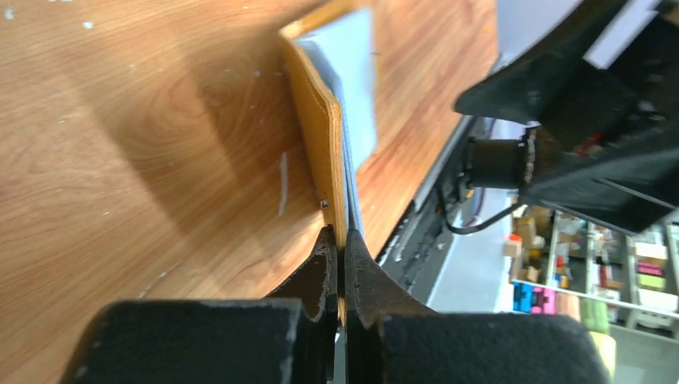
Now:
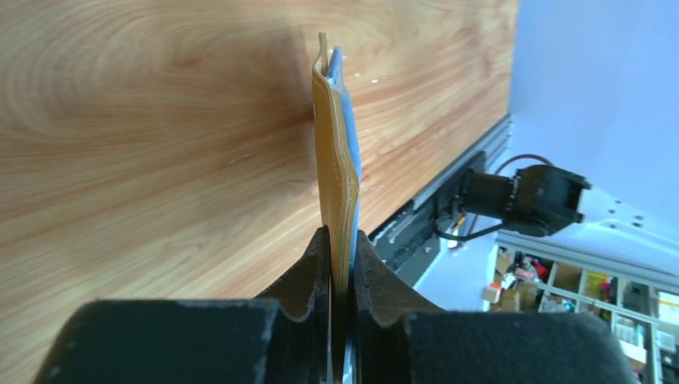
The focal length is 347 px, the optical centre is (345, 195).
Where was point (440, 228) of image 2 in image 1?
[450, 218]
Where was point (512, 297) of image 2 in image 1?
[526, 224]
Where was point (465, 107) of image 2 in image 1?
[453, 68]
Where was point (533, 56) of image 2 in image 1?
out of view
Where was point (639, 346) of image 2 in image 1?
[658, 245]
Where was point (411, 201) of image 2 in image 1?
[412, 203]
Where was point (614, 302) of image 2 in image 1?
hidden
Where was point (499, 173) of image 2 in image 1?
[500, 123]
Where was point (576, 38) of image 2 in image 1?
out of view
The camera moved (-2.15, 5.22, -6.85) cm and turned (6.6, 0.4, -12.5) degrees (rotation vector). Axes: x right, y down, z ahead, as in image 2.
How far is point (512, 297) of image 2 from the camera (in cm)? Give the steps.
In image 1: (526, 224)
Lens distortion: small
Corrected for the turn = (526, 224) rotated by (-6.6, -0.4, 12.5) degrees = (512, 304)
Shift in y = 304 - 297 = 7 px, too small to triangulate
Depth ≈ 402.0 cm
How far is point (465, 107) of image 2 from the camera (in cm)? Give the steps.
In image 1: (453, 68)
Lens distortion: small
Corrected for the turn = (453, 68) rotated by (-6.6, -0.4, 12.5) degrees = (467, 136)
Shift in y = 136 - 107 = 29 px
Pixels from centre = 136 - 195 = -59 px
Depth = (focal length · move down - pixels from centre · move ahead) / shift = (347 · 5.22 - (-59) · (-6.85)) / 29 = (1811.34 - 404.15) / 29 = 1407.19 / 29 = 48.5 cm
